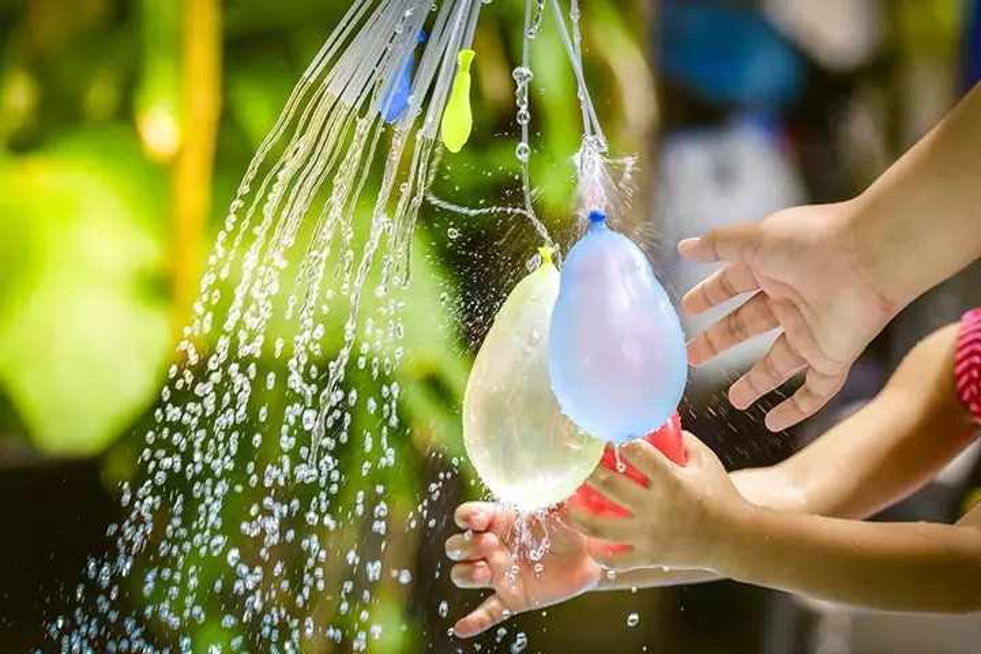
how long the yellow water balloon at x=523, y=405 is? 93 millimeters
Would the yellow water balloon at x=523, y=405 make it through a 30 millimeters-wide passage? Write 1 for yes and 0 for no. 0
